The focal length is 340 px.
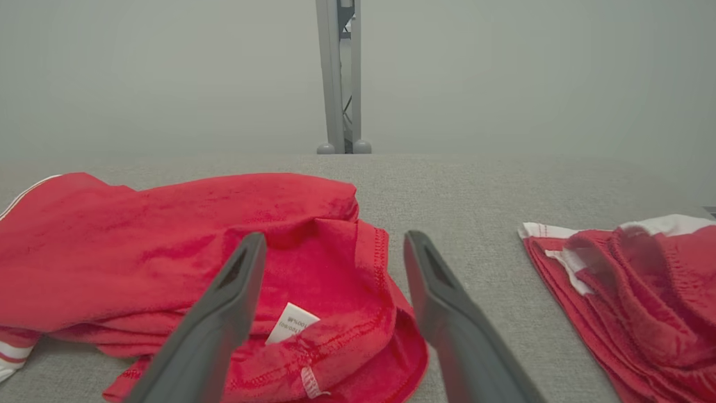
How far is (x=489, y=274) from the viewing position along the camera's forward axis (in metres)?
0.256

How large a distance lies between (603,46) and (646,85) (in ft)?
0.390

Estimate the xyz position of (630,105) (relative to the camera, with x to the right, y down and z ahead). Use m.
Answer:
(0.503, -0.177, 0.668)

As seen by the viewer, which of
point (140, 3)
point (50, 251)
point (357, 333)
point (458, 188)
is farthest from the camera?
point (140, 3)

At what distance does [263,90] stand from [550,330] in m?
0.610

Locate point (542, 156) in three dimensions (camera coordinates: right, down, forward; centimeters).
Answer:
(21.2, -5.2, 41.5)

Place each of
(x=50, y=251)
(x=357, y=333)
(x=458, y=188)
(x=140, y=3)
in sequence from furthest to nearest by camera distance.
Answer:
(x=140, y=3) → (x=458, y=188) → (x=50, y=251) → (x=357, y=333)

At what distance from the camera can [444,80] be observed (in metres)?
0.652

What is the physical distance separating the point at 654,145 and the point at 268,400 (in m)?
0.859

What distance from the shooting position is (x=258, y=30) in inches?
23.65

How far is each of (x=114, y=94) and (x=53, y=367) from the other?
0.640 metres

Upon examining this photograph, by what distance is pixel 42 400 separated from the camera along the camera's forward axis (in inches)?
6.89

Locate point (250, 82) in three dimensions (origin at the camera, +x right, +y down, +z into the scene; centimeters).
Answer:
(-20.8, -23.0, 64.8)

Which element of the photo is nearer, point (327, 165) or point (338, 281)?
point (338, 281)

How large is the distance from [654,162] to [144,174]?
92.4 centimetres

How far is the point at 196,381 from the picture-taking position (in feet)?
0.199

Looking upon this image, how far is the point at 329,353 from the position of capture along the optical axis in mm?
167

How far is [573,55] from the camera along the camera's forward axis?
0.622 metres

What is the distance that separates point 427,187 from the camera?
1.159ft

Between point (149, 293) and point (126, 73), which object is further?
point (126, 73)

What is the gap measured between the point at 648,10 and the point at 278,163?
0.648 m

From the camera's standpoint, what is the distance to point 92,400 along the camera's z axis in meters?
0.177

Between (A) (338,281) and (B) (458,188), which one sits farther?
(B) (458,188)
